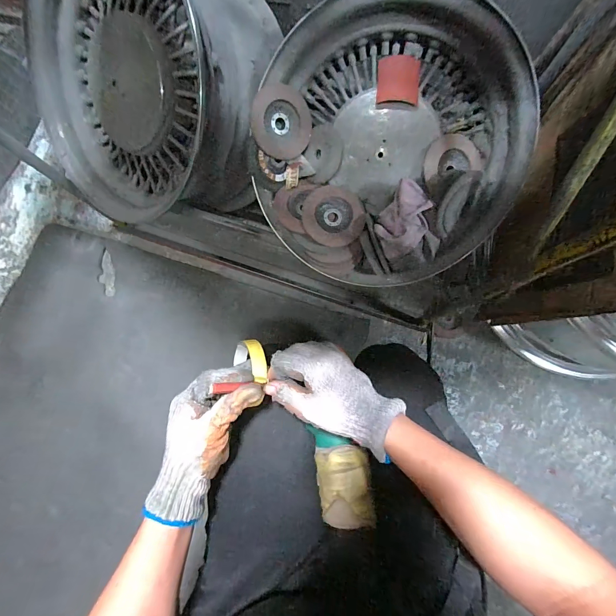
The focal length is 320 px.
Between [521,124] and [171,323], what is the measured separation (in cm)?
72.6

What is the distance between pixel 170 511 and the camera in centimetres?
32.2

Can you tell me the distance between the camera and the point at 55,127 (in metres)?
0.546

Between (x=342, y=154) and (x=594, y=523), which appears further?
(x=594, y=523)

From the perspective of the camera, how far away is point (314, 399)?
1.138ft

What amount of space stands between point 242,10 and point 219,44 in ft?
0.334

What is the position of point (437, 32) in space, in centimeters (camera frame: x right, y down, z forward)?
(17.5, -37.1, 43.1)

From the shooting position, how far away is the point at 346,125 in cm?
47.0

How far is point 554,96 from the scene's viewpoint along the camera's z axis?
45.9cm

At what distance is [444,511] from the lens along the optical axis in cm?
31.4

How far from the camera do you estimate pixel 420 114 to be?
44.6 centimetres

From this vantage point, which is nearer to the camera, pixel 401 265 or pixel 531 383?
pixel 401 265

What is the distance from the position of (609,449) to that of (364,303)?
583 millimetres

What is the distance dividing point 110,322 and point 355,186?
63.8cm

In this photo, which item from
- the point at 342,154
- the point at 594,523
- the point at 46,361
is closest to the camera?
the point at 342,154

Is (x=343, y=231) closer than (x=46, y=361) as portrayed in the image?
Yes

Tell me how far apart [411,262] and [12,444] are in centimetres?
92.5

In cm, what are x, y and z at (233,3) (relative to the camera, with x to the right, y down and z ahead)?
(-10.6, -43.3, 45.5)

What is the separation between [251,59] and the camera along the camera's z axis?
46.4 cm

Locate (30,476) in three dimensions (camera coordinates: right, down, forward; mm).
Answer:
(-607, 368, 697)

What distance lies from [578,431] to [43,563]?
1169mm

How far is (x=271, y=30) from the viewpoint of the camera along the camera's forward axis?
49.4 centimetres

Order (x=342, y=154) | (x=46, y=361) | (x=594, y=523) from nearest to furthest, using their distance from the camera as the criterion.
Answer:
(x=342, y=154)
(x=594, y=523)
(x=46, y=361)
